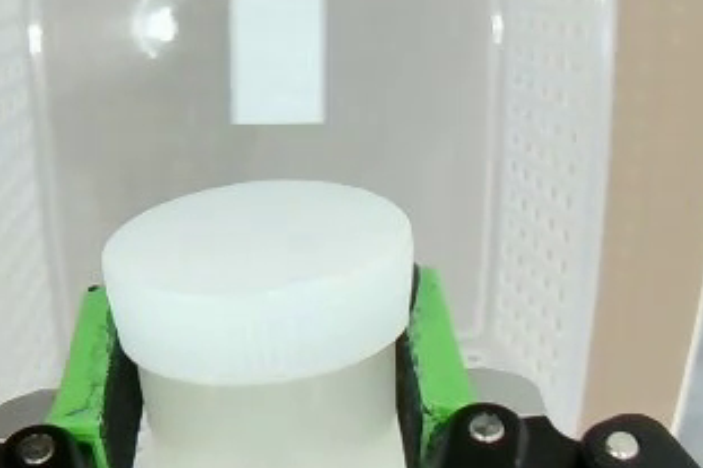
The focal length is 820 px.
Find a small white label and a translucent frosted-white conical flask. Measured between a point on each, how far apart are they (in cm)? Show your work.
Small white label: pixel (279, 32), depth ≈ 31.8 cm
Translucent frosted-white conical flask: pixel (263, 292), depth ≈ 11.7 cm
Difference in the image plane ≈ 6.6 cm
Depth difference = 31.8 - 11.7 = 20.1 cm
Straight-line distance = sqrt(difference in the image plane^2 + depth difference^2) = sqrt(6.6^2 + 20.1^2) = 21.2 cm
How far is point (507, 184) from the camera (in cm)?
32.9
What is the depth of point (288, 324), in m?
0.118
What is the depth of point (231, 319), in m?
0.117
